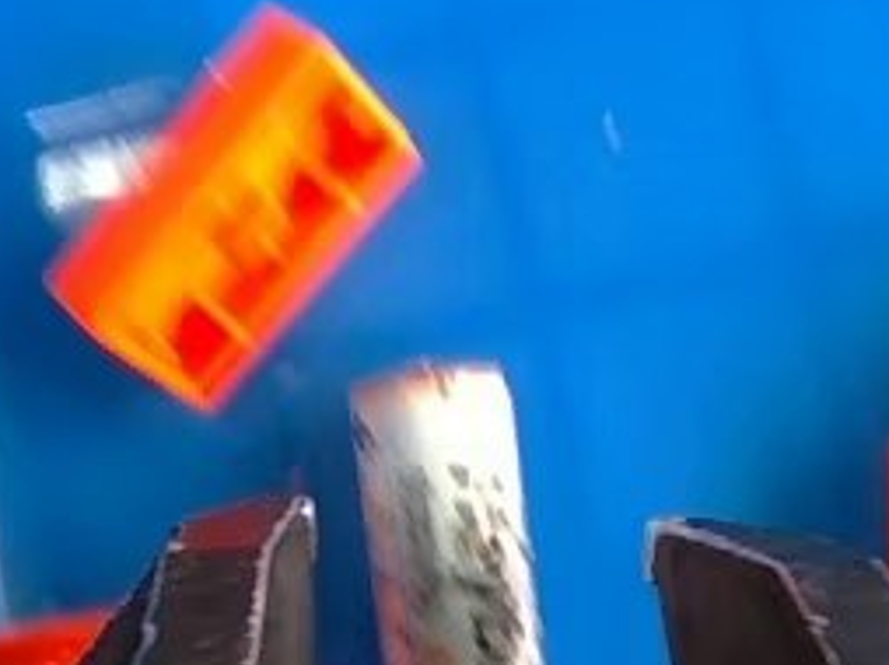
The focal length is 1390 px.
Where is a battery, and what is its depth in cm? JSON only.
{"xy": [432, 425], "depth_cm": 13.0}
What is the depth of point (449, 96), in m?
0.141
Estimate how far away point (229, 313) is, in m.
0.125
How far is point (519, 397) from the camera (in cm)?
14.1
